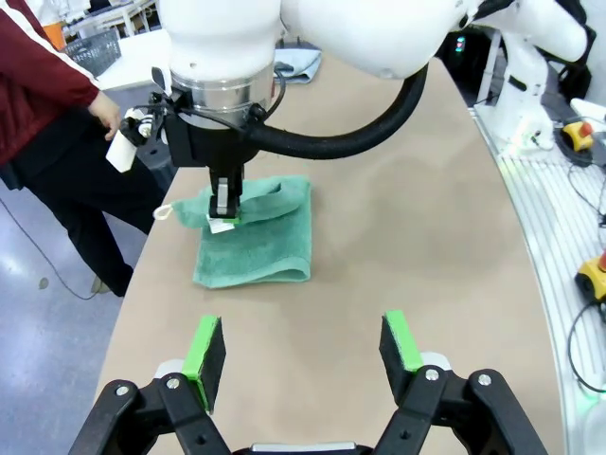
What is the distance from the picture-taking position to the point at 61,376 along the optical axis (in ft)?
3.978

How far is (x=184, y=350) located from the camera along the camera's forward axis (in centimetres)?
40.1

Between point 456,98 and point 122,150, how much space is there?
72.7cm

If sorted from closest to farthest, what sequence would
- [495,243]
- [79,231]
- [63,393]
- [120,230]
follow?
[495,243]
[79,231]
[63,393]
[120,230]

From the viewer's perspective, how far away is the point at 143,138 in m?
0.311

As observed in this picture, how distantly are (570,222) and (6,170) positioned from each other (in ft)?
4.582

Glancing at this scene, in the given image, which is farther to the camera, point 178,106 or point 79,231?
point 79,231

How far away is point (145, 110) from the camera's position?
0.301 metres

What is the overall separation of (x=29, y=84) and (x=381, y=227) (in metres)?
0.776

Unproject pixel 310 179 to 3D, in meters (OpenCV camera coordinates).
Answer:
(0.015, -0.091, 0.570)

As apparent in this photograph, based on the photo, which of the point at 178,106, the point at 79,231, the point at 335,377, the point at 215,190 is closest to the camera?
the point at 178,106

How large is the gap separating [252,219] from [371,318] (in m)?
0.220

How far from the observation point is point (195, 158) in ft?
1.036

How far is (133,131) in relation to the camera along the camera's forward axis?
299 millimetres

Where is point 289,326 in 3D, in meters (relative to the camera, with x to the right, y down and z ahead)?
(-0.015, 0.114, 0.414)

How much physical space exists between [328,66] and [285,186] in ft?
1.618

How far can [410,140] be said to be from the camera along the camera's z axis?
0.620 m

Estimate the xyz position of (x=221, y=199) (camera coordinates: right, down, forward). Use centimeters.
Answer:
(-7.9, -3.4, 33.4)

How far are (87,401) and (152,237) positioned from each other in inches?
45.98

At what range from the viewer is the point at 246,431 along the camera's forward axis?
0.336 meters

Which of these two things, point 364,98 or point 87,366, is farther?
point 87,366

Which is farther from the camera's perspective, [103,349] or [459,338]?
[103,349]

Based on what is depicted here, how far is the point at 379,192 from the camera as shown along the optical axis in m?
0.540
